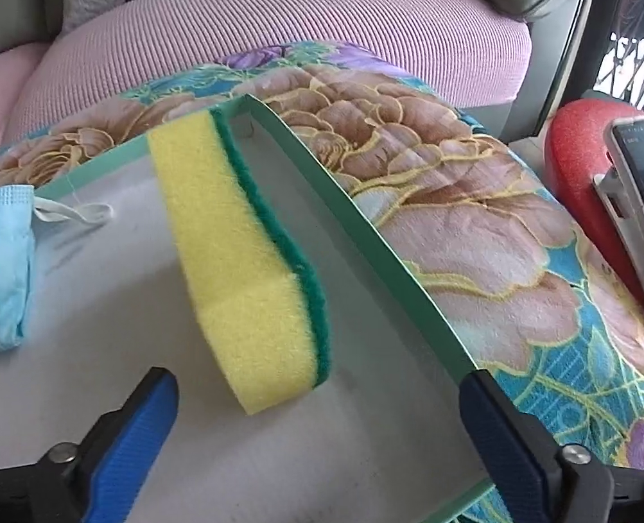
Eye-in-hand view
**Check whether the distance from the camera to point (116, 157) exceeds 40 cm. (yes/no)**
No.

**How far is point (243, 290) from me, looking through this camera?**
9 cm.

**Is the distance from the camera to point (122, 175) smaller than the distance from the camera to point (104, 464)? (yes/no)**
No.

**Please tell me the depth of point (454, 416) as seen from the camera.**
14 cm.

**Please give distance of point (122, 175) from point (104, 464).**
19 cm.

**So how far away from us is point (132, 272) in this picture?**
18 cm.

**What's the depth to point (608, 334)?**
14 cm.

